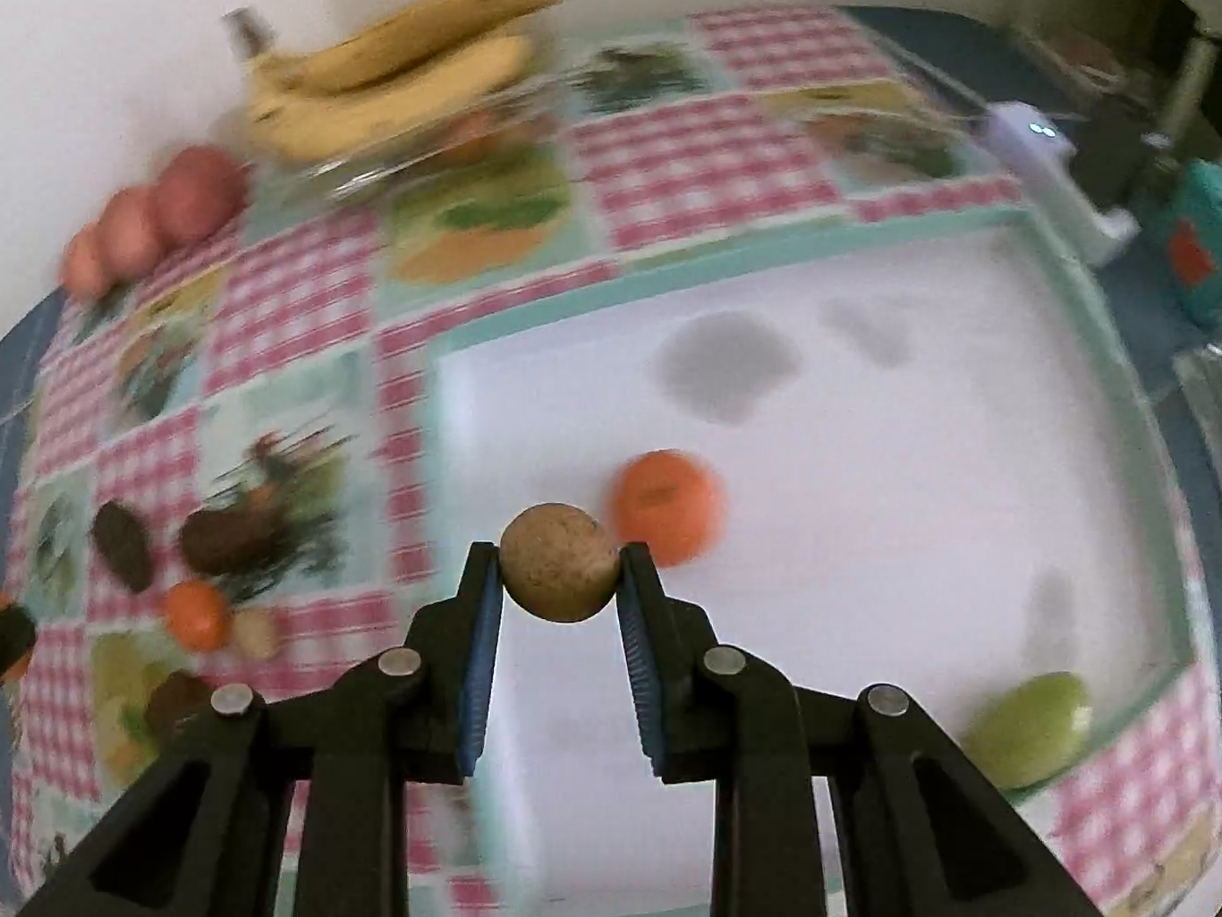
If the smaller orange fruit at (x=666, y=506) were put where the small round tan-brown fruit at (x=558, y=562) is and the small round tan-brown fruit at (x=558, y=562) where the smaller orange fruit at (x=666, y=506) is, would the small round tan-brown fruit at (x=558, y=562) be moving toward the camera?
No

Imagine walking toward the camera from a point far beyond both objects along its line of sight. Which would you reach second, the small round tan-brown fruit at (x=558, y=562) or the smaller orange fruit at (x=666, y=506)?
The small round tan-brown fruit

